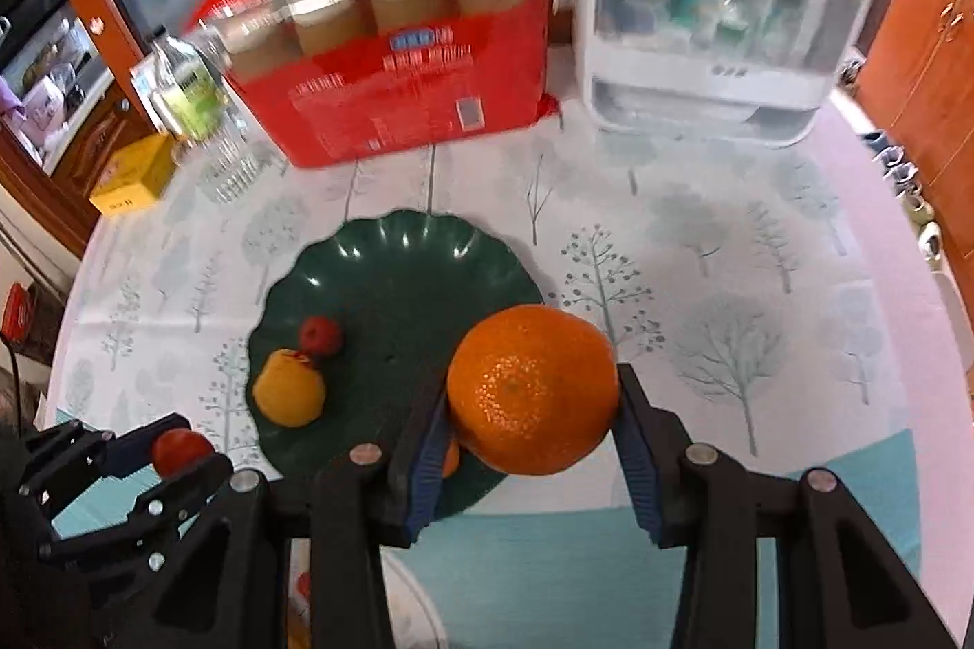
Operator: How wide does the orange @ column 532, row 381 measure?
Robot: roughly 4.4 centimeters
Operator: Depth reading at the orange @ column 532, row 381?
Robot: roughly 9.9 centimeters
